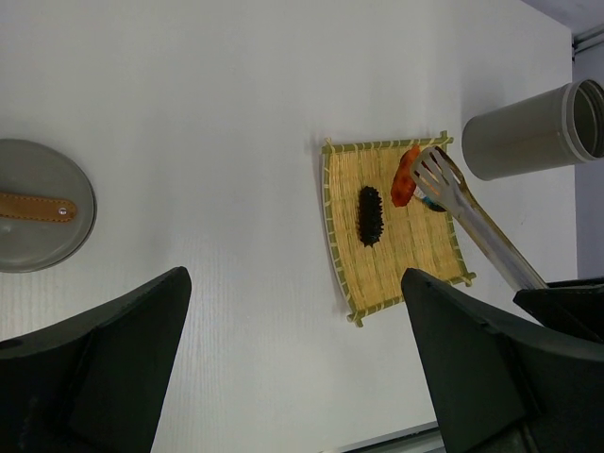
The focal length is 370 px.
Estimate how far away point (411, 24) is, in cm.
52.9
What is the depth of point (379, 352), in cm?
46.8
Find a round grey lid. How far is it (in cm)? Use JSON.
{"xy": [34, 170], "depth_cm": 29.8}
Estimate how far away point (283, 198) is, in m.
0.42
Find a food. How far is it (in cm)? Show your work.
Position in the image: (403, 184)
Endpoints: (399, 206), (412, 146)
Size in the image = √((412 - 399)² + (206 - 146)²) = 61 px
Physical size ≈ 7.6 cm
Depth = focal length · physical size / size in the image = 370 · 7.6 / 61 = 46.1 cm
